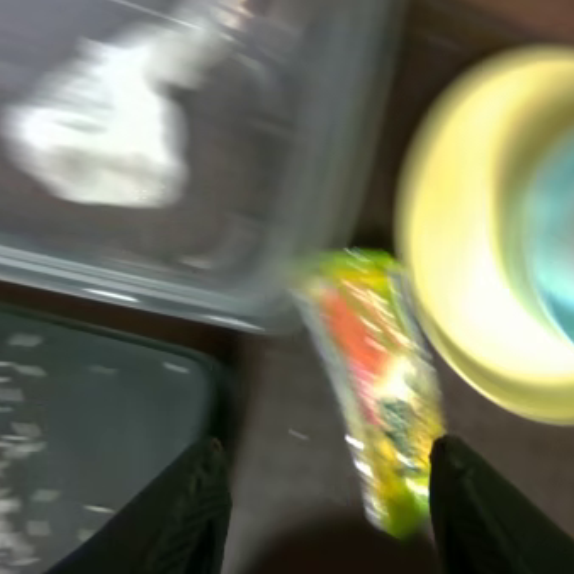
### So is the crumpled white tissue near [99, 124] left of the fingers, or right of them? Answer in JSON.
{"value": "left"}

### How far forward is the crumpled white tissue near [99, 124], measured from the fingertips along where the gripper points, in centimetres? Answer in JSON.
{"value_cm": 15.1}

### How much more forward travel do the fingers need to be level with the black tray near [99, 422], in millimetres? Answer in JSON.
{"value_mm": 120}

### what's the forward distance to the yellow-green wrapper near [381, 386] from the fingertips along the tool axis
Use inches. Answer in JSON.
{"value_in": 5.9}

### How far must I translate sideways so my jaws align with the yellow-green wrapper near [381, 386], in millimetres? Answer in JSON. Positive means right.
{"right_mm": 29}

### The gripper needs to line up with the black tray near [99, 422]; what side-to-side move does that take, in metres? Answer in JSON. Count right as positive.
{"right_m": -0.099}

